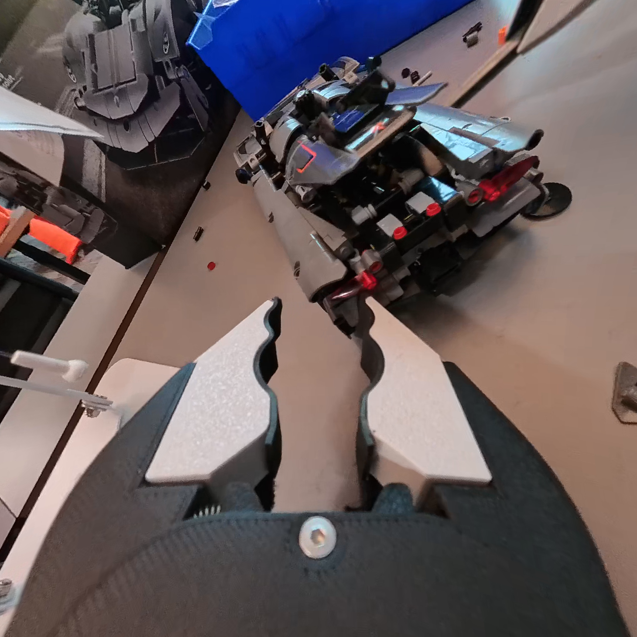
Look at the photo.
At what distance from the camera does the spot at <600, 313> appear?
Approximately 13.3 centimeters
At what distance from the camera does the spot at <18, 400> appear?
Approximately 37.6 centimeters
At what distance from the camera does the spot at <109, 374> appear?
Approximately 29.4 centimeters
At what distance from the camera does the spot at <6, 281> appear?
Approximately 90.3 centimeters
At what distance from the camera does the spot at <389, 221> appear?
Approximately 13.7 centimeters
